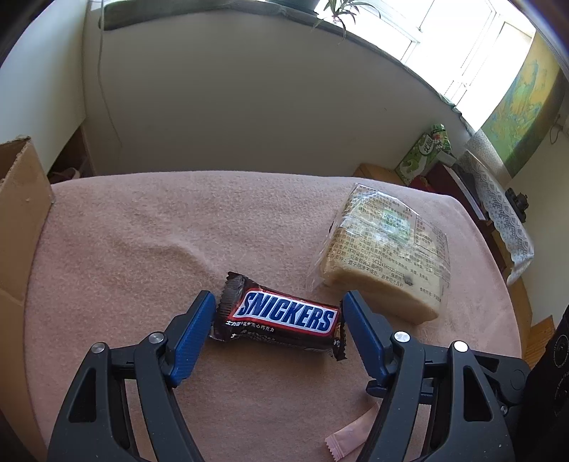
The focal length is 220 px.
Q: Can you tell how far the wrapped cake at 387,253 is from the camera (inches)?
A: 5.2
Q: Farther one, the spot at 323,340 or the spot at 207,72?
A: spot at 207,72
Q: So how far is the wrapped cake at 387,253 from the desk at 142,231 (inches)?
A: 6.4
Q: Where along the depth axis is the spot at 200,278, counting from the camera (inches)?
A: 4.8
